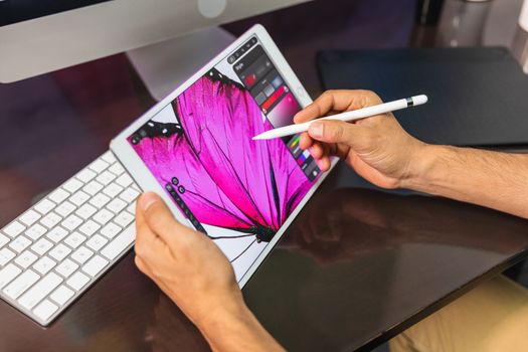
Determine whether the white stylus is located at a distance greater than 0.91m from the camera.
a) No
b) Yes
-> a) No
Checking: how far is the tablet @ (225, 152) from my camera right now?
a) 1.083m
b) 2.736m
c) 1.721m
d) 0.681m
-> d) 0.681m
Tell me how far it is between the white stylus @ (344, 117) and the monitor stand @ (177, 58).
a) 0.484m
b) 0.136m
c) 0.256m
d) 0.072m
-> c) 0.256m
What is the direct line distance between the tablet @ (225, 152) and the keyboard key @ (40, 291)?
a) 0.795m
b) 0.206m
c) 0.405m
-> b) 0.206m
how about the spot at pixel (385, 235), is it farther than 0.5m from the camera
a) Yes
b) No
-> a) Yes
From the camera's point of view, is the spot at pixel (470, 73) more than 0.4m away?
a) No
b) Yes
-> b) Yes
In this picture, how far from the camera is the keyboard key @ (40, 291)?
a) 0.403m
b) 1.034m
c) 0.646m
d) 1.656m
-> c) 0.646m
From the camera, how far is the monitor stand?
a) 0.872m
b) 1.702m
-> a) 0.872m
